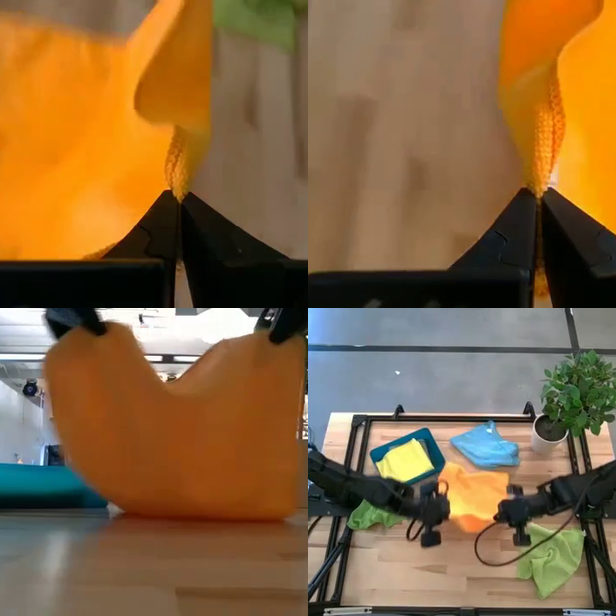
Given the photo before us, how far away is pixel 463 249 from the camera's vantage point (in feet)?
0.907

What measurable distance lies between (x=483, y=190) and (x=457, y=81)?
10.7cm

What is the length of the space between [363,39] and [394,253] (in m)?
0.211

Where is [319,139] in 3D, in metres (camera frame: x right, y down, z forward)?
(-0.132, -0.013, 0.324)

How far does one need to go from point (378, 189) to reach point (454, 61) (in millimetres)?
138

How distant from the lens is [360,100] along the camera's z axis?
0.325m

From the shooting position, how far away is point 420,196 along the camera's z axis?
29.3cm

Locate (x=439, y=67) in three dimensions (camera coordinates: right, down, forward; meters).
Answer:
(-0.021, -0.083, 0.318)

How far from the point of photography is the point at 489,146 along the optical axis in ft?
0.954

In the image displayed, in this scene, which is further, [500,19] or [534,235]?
[500,19]

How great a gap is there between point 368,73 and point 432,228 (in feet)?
0.533

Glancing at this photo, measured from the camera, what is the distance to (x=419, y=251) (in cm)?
28.3

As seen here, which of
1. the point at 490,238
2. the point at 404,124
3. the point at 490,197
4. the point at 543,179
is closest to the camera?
the point at 490,238

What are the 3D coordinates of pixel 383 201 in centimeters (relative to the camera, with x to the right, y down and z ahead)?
(-6.7, 4.1, 29.9)

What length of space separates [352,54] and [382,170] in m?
0.125

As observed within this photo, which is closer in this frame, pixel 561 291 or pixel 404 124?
pixel 561 291

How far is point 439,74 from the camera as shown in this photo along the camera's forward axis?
31.6 cm

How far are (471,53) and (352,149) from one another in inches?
5.67

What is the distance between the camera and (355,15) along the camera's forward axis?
348mm

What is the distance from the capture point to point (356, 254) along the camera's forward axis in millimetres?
293

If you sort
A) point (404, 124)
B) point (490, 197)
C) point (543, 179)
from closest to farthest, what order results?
point (543, 179)
point (490, 197)
point (404, 124)

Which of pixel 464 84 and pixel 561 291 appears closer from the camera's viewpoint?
pixel 561 291

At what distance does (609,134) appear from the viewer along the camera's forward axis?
8.61 inches
